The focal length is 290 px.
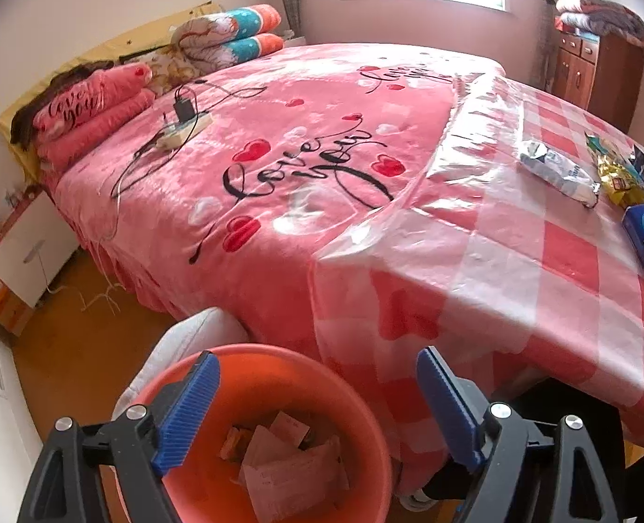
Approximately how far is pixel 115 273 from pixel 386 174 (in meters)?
0.78

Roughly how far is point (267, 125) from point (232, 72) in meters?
0.92

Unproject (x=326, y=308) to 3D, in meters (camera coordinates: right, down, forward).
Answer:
(0.004, 0.038, 0.230)

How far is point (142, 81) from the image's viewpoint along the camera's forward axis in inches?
39.40

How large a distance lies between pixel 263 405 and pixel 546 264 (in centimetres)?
34.8

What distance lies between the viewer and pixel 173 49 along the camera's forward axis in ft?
4.10

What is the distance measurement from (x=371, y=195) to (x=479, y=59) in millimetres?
1373

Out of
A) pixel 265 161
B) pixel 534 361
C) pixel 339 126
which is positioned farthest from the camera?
pixel 339 126

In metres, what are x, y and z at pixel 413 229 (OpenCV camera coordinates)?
(0.062, -0.022, 0.186)

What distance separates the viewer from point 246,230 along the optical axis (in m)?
0.34

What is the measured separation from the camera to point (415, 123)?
486 millimetres

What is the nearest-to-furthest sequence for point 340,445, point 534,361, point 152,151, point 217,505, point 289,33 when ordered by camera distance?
point 534,361, point 217,505, point 340,445, point 152,151, point 289,33

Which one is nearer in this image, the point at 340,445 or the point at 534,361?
the point at 534,361

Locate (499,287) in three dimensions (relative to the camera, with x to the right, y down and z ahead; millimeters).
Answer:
(108, 14, 149)

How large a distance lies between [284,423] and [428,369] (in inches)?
12.70

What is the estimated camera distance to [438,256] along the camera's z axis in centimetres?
17.0

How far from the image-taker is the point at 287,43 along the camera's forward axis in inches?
75.67

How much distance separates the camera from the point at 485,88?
0.36 metres

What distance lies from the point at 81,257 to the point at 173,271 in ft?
4.20

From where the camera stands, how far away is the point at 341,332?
0.23m

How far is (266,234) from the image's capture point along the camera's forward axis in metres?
0.32

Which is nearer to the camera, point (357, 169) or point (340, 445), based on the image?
point (340, 445)

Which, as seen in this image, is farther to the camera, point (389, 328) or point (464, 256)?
point (389, 328)
